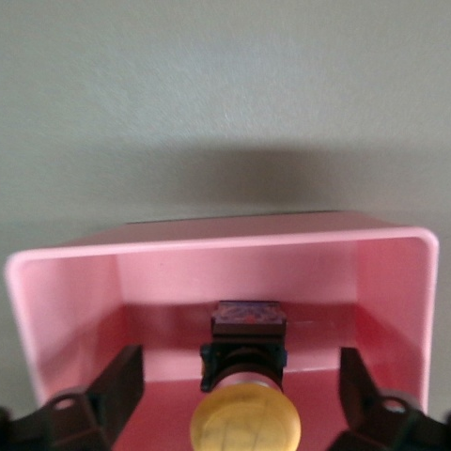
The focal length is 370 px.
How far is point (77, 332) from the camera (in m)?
0.15
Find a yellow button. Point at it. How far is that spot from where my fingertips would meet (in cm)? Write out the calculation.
Where the fingertips would meet: pixel (244, 359), depth ≈ 16.4 cm
Yellow button: pixel (241, 417), depth ≈ 11.7 cm
Forward = object depth − fingertip depth = 11.7 − 16.4 = -4.7 cm
Right of the fingertips ≈ 0.2 cm
Down from the fingertips ≈ 0.2 cm
Total distance = √(forward² + right² + down²) = √((-4.7)² + 0.2² + 0.2²) = 4.7 cm
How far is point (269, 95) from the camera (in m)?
0.17
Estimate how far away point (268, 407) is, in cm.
11.8
